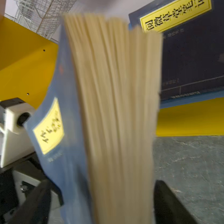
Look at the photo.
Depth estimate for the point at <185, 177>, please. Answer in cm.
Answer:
approx. 35.2 cm
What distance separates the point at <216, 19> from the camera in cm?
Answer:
approx. 18.9 cm
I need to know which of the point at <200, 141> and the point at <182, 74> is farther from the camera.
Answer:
the point at <200, 141>
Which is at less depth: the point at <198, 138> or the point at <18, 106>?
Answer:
the point at <18, 106>
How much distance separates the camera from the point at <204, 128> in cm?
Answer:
approx. 33.5 cm
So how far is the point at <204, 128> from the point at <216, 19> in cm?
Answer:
approx. 19.4 cm
